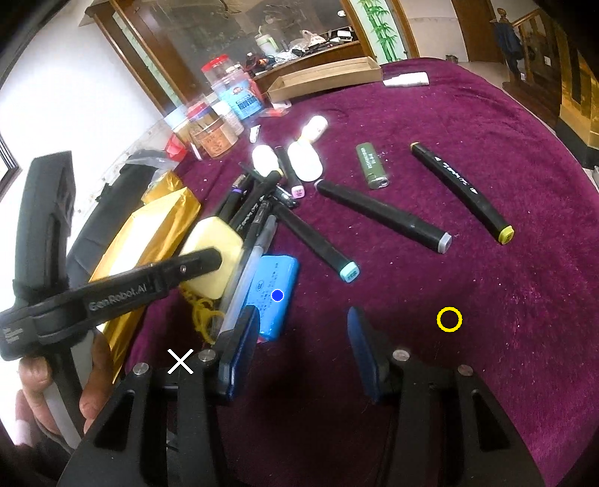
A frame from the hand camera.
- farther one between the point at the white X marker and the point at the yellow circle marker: point at the white X marker
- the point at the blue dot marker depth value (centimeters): 16.4
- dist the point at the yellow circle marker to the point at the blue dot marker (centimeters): 11.9
